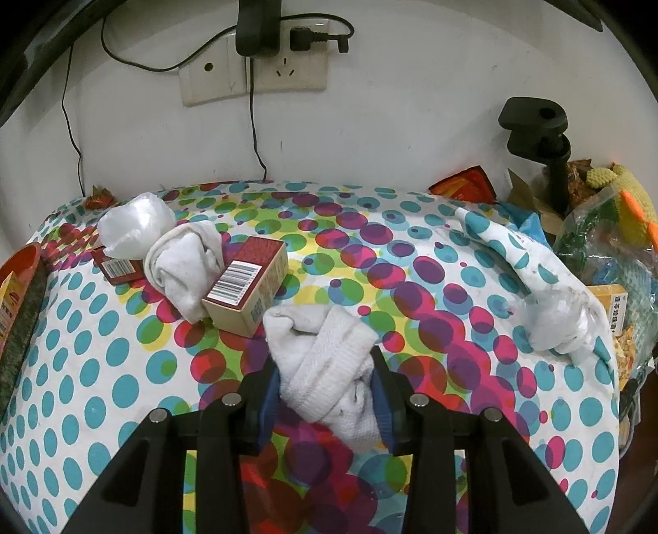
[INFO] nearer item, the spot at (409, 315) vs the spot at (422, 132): the spot at (409, 315)
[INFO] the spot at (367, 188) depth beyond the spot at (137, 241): 5.7 inches
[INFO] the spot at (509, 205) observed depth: 10.1 inches
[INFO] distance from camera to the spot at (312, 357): 3.8 inches
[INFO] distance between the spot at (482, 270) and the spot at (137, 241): 10.6 inches
